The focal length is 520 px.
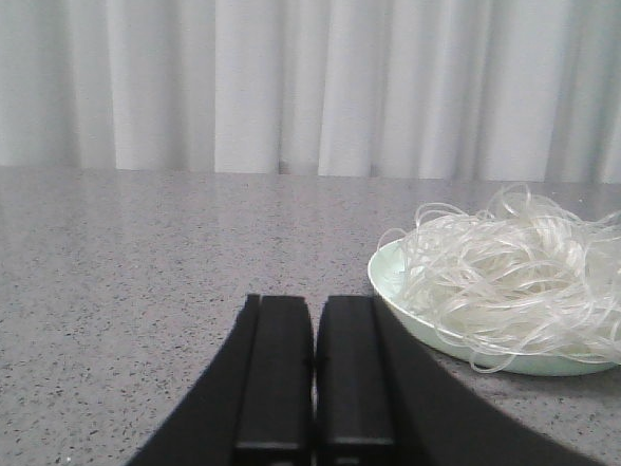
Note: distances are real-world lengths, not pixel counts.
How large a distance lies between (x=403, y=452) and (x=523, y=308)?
232mm

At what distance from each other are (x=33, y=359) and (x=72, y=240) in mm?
191

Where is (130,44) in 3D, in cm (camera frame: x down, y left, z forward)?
(-24.4, 23.4, 67.0)

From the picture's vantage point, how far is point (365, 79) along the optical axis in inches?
27.55

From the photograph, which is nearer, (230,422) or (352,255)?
(230,422)

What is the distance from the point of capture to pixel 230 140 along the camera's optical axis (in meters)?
0.718

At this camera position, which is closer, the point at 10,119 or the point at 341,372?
the point at 341,372

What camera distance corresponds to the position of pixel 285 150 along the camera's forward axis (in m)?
0.751

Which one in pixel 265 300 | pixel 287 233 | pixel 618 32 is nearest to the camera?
pixel 265 300

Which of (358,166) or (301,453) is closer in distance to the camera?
(301,453)

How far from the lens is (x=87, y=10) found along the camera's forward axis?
2.188 feet

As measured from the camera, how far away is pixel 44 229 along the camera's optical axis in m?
0.490

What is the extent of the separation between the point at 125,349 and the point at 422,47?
572mm

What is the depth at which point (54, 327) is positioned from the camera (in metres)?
0.328

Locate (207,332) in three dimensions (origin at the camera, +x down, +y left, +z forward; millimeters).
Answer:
(61, 64, 325)

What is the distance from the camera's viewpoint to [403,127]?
74.2 cm

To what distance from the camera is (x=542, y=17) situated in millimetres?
677

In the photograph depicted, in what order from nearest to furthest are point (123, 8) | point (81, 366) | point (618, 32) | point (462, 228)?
1. point (81, 366)
2. point (462, 228)
3. point (123, 8)
4. point (618, 32)

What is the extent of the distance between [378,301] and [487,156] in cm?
70.3

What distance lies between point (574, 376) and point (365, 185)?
42.6 cm

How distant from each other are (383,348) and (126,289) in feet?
1.055

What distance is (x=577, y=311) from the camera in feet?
0.883

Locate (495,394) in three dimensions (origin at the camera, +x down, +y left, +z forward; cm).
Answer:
(8.4, -9.7, 27.4)
